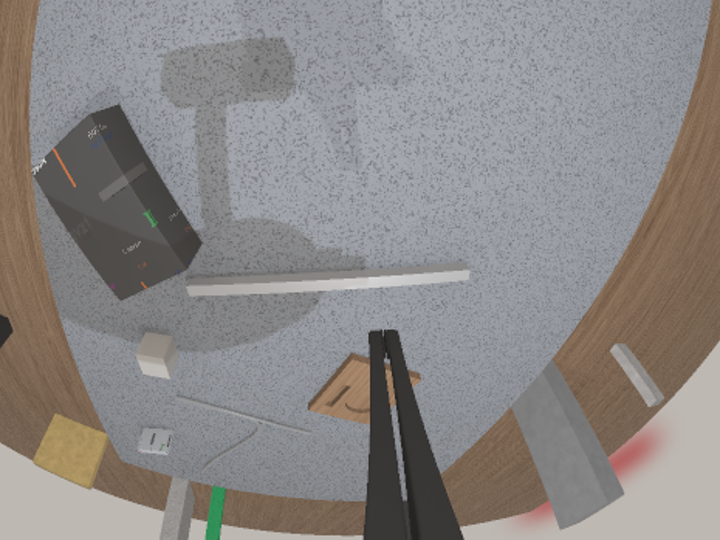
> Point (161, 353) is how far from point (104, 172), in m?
0.177
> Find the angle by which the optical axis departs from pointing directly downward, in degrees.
34
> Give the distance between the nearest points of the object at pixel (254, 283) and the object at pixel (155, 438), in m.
0.269
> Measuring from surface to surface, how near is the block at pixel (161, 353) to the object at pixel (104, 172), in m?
0.071
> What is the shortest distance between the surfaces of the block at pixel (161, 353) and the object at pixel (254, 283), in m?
0.069
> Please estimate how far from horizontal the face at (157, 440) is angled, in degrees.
90
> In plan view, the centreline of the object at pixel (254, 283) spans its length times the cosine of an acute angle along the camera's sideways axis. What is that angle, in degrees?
1
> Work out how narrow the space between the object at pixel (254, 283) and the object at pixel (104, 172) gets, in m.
0.023
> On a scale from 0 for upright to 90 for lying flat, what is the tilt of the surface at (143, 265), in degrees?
90
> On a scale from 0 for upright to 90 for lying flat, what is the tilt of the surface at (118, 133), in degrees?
0
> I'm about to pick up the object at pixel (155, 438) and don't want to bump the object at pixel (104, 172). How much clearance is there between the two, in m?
0.267
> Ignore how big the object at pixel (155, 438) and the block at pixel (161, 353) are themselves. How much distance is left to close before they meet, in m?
0.165
